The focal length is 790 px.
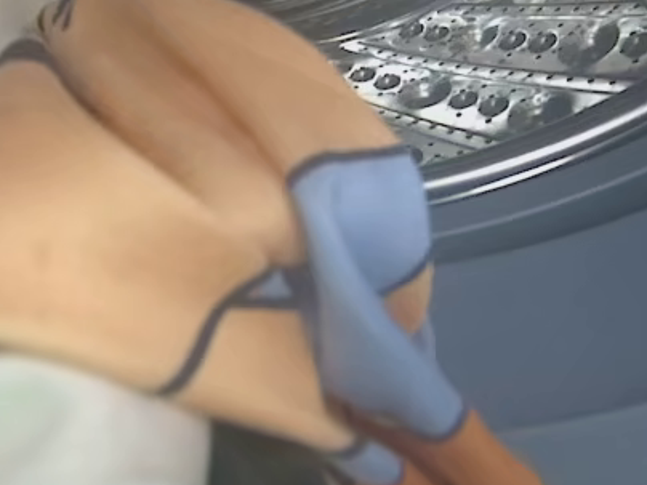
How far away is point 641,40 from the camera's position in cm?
36.8

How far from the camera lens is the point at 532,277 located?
177 mm

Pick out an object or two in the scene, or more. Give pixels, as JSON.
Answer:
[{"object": "cream-and-orange garment", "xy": [77, 231]}]

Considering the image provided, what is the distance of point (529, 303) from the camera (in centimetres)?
17.2

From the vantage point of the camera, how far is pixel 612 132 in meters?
0.210

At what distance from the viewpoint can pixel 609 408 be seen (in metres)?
0.154
